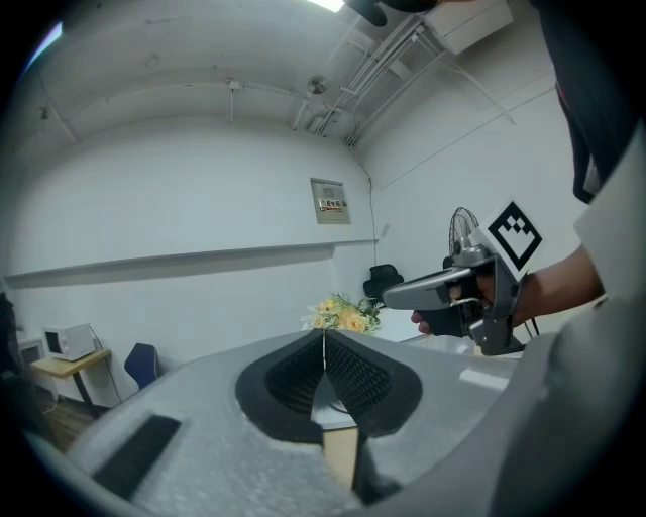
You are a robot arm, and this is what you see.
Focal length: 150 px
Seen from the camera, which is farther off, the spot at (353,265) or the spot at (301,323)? the spot at (353,265)
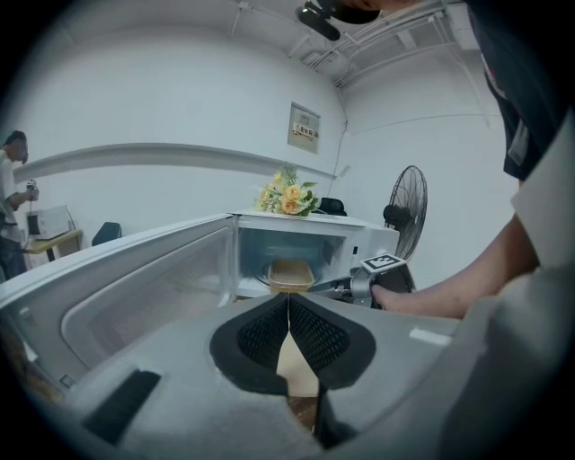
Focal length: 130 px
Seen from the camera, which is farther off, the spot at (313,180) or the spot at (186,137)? the spot at (313,180)
